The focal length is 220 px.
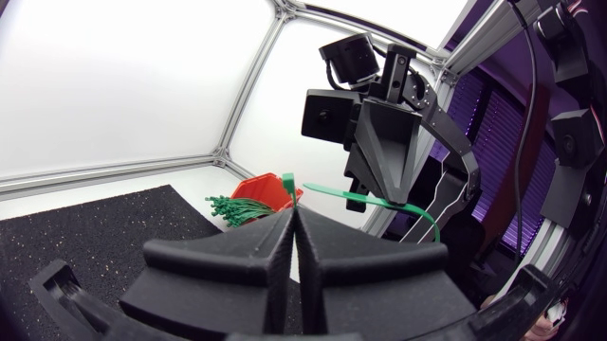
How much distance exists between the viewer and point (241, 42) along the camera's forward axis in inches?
28.99

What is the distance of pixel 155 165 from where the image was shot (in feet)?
1.960

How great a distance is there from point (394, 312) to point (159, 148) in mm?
777

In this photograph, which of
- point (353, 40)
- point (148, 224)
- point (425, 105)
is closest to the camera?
point (353, 40)

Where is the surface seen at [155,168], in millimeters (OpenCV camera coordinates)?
(-458, 45, 600)

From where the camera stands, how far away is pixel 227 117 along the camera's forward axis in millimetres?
906

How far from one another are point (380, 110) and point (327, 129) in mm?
64

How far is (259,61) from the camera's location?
0.849 m

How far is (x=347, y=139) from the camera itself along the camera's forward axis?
192 millimetres

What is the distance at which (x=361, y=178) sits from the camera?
145 millimetres

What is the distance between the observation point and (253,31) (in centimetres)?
75.6

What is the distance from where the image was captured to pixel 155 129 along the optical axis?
58.5 centimetres

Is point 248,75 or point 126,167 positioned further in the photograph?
point 248,75

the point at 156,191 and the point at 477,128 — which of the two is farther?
the point at 477,128

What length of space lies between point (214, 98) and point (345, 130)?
710mm

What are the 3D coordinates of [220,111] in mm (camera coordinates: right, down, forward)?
(-309, -181, 847)

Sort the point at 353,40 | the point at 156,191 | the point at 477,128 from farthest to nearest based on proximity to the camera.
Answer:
the point at 477,128
the point at 156,191
the point at 353,40

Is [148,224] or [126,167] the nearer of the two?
[148,224]

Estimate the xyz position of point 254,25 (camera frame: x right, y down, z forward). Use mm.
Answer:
(-160, -520, 740)

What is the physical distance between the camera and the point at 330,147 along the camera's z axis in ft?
2.641

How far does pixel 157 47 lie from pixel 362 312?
657mm

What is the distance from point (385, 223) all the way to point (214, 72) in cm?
83.6

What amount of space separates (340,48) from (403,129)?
0.135 meters
